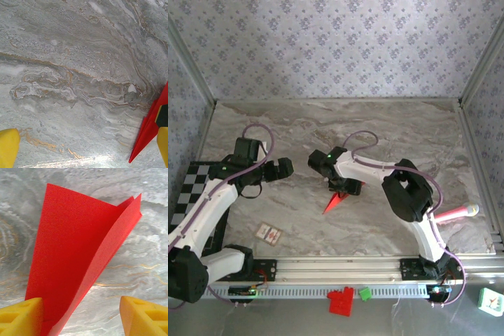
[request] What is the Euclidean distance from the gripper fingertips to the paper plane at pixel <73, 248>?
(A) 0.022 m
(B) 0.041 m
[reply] B
